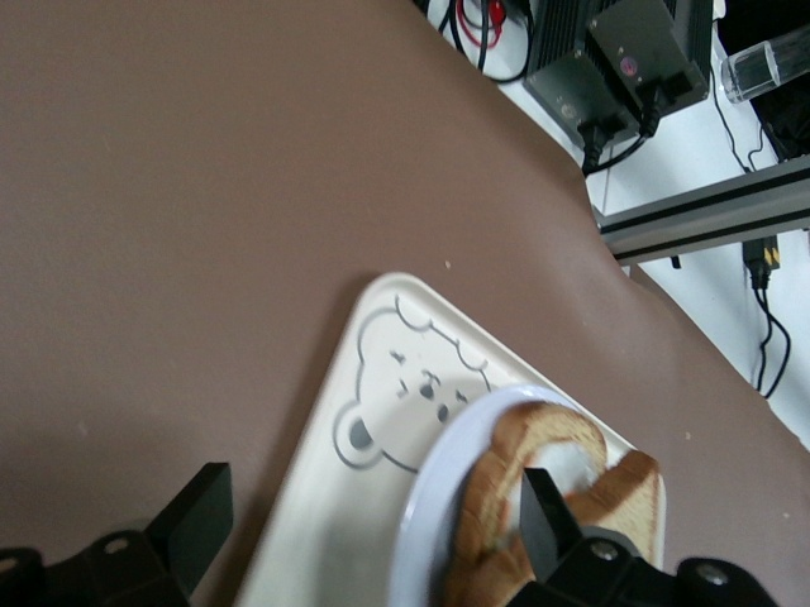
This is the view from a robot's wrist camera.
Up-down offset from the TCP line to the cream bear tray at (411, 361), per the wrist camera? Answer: 0.019 m up
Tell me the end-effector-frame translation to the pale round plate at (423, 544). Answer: 0.018 m right, 0.066 m down, 0.082 m forward
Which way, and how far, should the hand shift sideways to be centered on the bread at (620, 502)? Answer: 0.124 m right
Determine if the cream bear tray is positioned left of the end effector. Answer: nope
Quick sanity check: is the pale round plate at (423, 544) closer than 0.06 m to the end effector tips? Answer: nope
